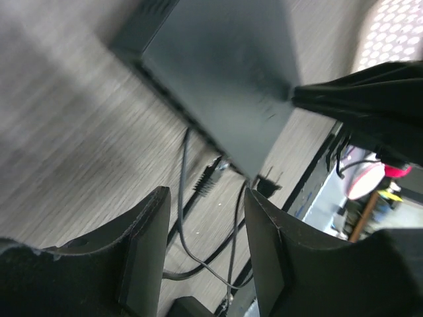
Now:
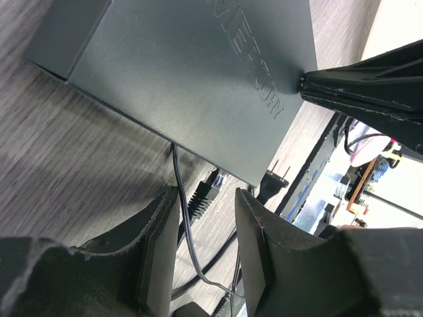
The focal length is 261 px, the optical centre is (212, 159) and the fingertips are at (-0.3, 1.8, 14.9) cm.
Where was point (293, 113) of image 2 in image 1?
[284, 120]
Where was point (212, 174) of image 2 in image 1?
[217, 160]
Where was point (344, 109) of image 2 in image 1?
[324, 111]
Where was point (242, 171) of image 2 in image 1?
[241, 159]
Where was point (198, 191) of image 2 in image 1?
[205, 173]
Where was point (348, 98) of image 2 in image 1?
[328, 103]
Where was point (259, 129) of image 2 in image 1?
[255, 125]
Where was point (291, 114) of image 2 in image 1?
[282, 118]
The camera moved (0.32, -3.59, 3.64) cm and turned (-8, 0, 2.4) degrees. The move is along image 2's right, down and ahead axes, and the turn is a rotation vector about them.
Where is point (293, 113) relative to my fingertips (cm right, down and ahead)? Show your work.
Same point in image 1: (284, 120)
Lens distortion: small
Without the rotation = (284, 120) rotated by (8, 0, -2.4) degrees = (284, 79)
Parallax in y = 79 − 113 = -34 px
Pixels from centre = 79 − 159 = -80 px
Depth = (focal length × move down − pixels from centre × move ahead) ÷ parallax = (261 × (-3.59) − (-80) × 3.64) ÷ (-34) = (-936.99 − (-291.2)) ÷ (-34) = -645.79 ÷ (-34) = 19.0 cm
Right of the camera = (x − centre x) × depth ÷ focal length = (293 − 212) × 19.0 ÷ 261 = 5.9 cm
Down from the camera = (y − centre y) × depth ÷ focal length = (113 − 159) × 19.0 ÷ 261 = -3.3 cm
Offset = (right, down, depth) − fingertips = (5.9, -3.3, 19.0) − (-0.3, 1.8, 14.9) = (6.2, -5.1, 4.1) cm
Between the fingers? no
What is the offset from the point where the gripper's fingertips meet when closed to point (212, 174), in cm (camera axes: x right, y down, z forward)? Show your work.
Same point in image 1: (217, 160)
Lens distortion: small
Without the rotation = (217, 160) rotated by (8, 0, -2.4) degrees = (216, 123)
Parallax in y = 123 − 174 = -51 px
Pixels from centre = 123 − 159 = -36 px
Depth = (focal length × move down − pixels from centre × move ahead) ÷ parallax = (261 × (-3.59) − (-36) × 3.64) ÷ (-51) = (-936.99 − (-131.04)) ÷ (-51) = -805.95 ÷ (-51) = 15.8 cm
Right of the camera = (x − centre x) × depth ÷ focal length = (212 − 212) × 15.8 ÷ 261 = 0.0 cm
Down from the camera = (y − centre y) × depth ÷ focal length = (174 − 159) × 15.8 ÷ 261 = 0.9 cm
Offset = (right, down, depth) − fingertips = (0.0, 0.9, 15.8) − (-0.3, 1.8, 14.9) = (0.3, -0.9, 0.9) cm
Between the fingers? maybe
